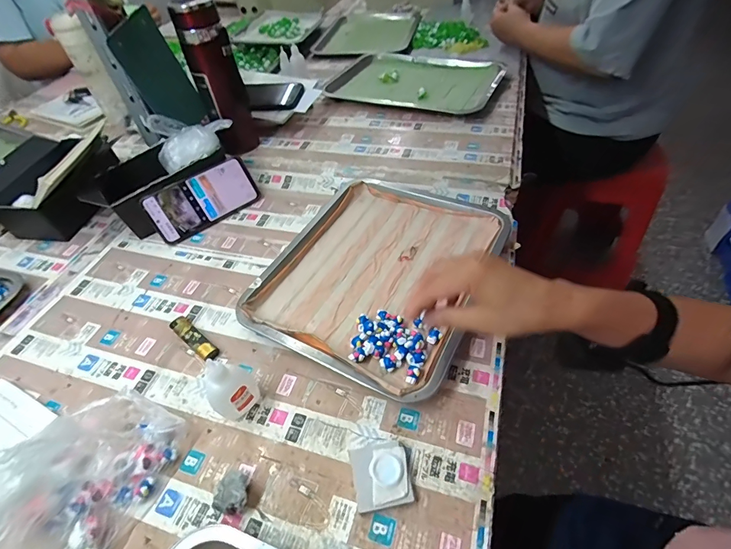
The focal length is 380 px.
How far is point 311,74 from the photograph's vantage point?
0.849 meters

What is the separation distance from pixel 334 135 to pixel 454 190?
0.258 metres

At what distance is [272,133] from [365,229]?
311 mm

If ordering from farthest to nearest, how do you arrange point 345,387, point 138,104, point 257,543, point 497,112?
point 497,112 > point 138,104 > point 345,387 > point 257,543

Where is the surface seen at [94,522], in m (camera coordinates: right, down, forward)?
(-0.228, 0.209, 0.320)

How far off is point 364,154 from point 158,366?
1.451 feet

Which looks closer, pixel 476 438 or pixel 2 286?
pixel 476 438

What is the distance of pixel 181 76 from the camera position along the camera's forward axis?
64.1 cm

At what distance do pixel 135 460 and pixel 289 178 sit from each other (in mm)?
455

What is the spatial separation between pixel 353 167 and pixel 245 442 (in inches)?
17.20

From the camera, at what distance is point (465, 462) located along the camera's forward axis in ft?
1.127

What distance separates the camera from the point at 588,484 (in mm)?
897

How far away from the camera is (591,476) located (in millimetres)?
910

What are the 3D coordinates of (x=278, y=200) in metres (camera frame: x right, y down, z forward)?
(-0.143, -0.120, 0.621)

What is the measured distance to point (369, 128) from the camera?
69.6 cm

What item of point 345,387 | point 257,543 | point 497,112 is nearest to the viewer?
point 257,543

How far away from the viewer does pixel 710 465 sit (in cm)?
89.2

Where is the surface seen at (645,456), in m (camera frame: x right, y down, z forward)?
(0.669, 0.435, 0.908)

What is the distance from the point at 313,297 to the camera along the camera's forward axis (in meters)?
0.485

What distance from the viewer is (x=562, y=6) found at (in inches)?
26.77

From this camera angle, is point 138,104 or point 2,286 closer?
point 2,286

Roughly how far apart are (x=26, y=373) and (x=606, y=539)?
64.5cm

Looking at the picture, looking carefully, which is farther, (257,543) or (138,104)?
(138,104)
